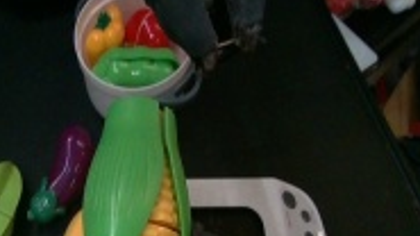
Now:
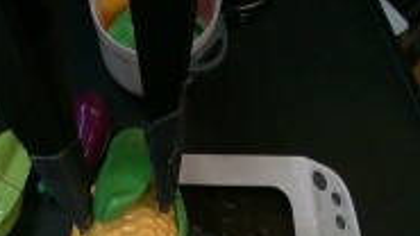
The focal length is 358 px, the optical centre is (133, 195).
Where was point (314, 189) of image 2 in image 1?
[284, 208]
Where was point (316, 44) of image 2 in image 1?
[286, 76]
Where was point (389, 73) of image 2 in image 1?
[353, 101]
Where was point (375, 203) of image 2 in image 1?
[344, 219]
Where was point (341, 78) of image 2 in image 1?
[309, 106]
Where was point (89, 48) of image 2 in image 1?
[76, 86]
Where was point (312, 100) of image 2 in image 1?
[283, 128]
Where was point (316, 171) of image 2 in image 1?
[286, 191]
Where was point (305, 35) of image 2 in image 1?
[275, 68]
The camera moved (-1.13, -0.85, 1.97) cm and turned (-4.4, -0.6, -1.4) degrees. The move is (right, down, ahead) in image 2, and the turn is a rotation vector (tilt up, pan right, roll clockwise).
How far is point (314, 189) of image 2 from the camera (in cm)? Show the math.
Same point in image 1: (284, 208)
Lens distortion: small
With the camera's turn undone = (284, 208) rotated by (4.4, 0.6, 1.4) degrees = (288, 184)
Parallax in x = 288 − 314 = -26 px
Pixels from centre = 288 − 133 = 155 px
Depth = (focal length × move right − pixels from centre × move ahead) / parallax = (358 × (-1.13) − 155 × 1.97) / (-26) = (-404.54 − 305.35) / (-26) = -709.89 / (-26) = 27.3 cm
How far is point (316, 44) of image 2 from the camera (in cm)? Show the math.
Same point in image 1: (286, 76)
Lens distortion: small, but non-square pixels can throw off triangulation
Depth by eye ≈ 35.7 cm
